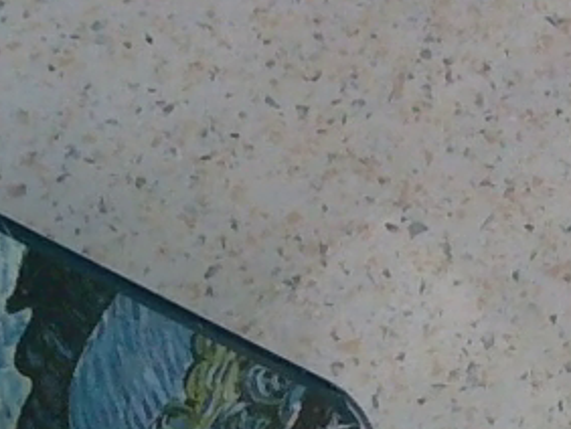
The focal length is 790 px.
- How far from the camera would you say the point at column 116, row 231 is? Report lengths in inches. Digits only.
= 8.2
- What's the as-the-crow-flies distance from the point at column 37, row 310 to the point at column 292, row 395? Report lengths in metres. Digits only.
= 0.040
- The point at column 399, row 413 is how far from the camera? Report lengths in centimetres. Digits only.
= 19.4
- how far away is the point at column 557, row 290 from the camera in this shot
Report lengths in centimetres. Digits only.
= 20.6
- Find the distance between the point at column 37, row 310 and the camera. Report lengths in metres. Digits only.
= 0.124
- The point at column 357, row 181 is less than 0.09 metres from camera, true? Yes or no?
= no
